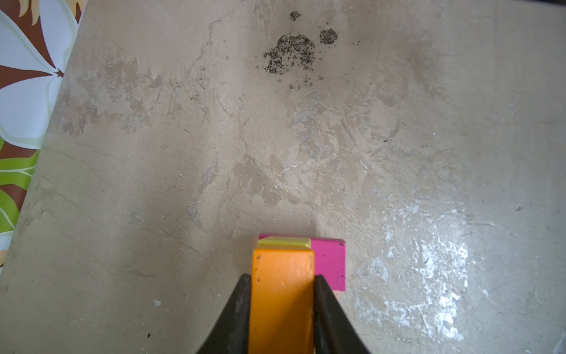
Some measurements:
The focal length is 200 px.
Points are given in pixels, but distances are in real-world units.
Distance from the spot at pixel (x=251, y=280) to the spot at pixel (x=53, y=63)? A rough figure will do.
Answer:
Taking depth into account, the spot at pixel (x=53, y=63) and the spot at pixel (x=251, y=280) are 45 centimetres apart.
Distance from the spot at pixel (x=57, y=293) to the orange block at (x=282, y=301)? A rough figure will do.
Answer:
Taking depth into account, the orange block at (x=282, y=301) and the spot at pixel (x=57, y=293) are 29 centimetres apart.
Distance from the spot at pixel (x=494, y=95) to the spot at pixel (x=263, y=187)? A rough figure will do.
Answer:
Taking depth into account, the spot at pixel (x=263, y=187) and the spot at pixel (x=494, y=95) are 22 centimetres apart.
